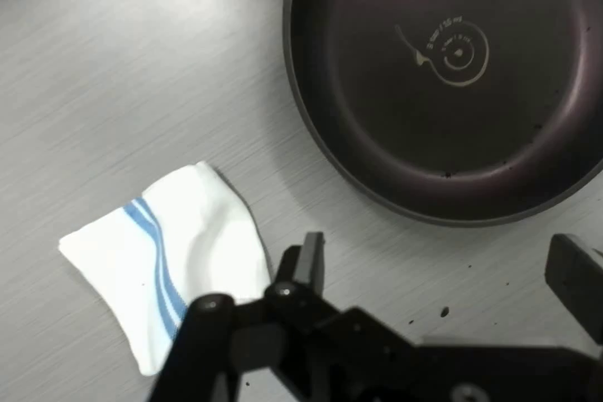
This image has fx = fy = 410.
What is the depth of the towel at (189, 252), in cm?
36.7
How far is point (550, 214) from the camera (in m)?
0.42
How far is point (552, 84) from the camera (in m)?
0.39
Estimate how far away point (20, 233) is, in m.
0.37
